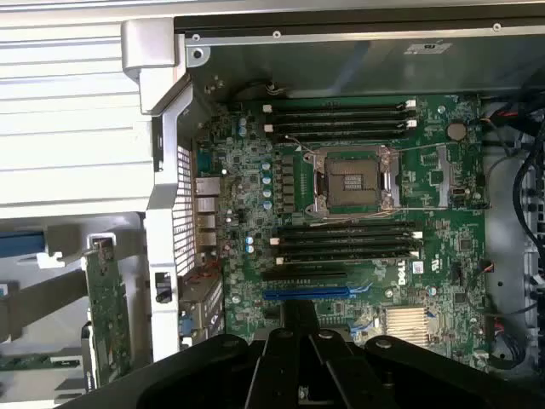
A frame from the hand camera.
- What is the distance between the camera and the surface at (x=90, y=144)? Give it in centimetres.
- 37.7 cm from the camera.
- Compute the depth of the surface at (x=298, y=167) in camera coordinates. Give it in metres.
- Approximately 0.356 m.
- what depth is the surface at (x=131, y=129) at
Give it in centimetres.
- About 37.6 cm from the camera.
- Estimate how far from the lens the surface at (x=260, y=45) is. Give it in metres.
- Roughly 0.217 m.
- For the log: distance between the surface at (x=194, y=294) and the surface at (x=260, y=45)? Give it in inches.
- Somewhere around 7.4 in.
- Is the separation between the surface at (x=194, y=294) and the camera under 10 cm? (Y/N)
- N.
